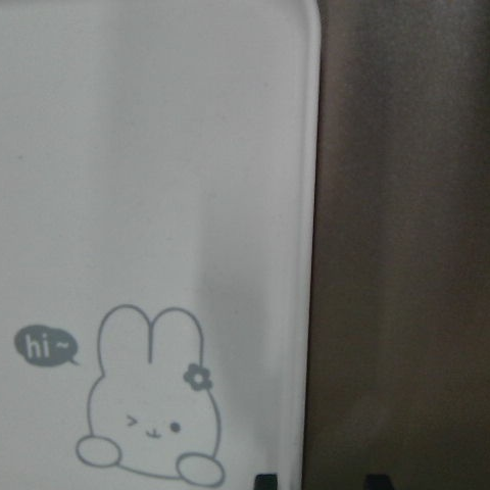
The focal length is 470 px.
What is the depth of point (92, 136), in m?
0.174
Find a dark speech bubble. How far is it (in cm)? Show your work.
Location: (45, 346)
Edge pixels: (45, 326), (45, 365)
Size in pixels = 365 - 326 = 39 px
Real size: about 1.5 cm
Depth = focal length * real size / size in pixels = 470 * 1.5 / 39 = 18.1 cm
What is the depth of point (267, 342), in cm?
16.0
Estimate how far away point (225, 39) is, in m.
0.161
